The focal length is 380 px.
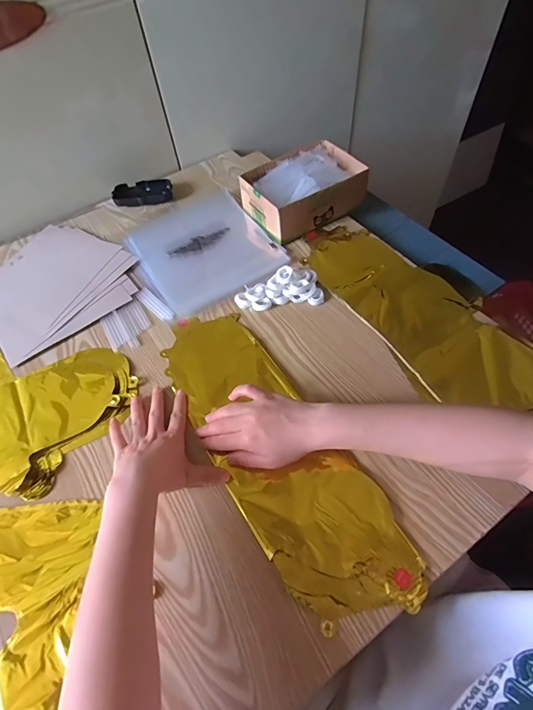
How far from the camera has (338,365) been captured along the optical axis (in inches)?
19.94

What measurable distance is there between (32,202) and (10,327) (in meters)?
0.26

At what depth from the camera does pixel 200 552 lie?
0.39 metres

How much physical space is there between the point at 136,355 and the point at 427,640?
1.572 ft

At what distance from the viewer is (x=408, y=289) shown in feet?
1.87

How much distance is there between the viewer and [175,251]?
646 millimetres

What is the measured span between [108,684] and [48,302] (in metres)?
0.52

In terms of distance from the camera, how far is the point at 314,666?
335mm

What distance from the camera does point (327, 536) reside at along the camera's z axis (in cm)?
38.8

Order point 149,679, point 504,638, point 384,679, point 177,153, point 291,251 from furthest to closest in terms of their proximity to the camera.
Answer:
point 177,153 → point 291,251 → point 384,679 → point 504,638 → point 149,679

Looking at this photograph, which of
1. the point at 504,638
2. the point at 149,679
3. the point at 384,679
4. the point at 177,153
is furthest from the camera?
the point at 177,153

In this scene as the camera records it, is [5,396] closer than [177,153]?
Yes

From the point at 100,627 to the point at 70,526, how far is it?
176 millimetres

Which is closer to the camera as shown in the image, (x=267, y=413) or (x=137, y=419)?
(x=267, y=413)

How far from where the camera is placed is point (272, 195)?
2.039 ft

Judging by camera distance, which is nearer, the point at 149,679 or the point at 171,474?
the point at 149,679

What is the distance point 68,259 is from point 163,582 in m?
0.53

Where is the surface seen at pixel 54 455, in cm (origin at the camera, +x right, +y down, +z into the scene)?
(-25.6, 12.2, 45.6)

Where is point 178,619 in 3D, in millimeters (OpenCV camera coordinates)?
(-84, 252, 361)

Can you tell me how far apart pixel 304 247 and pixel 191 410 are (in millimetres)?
335

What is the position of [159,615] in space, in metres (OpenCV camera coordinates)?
(-0.103, 0.251, 0.364)

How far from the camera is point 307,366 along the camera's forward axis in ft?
1.67

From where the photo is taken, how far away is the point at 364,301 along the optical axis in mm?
561
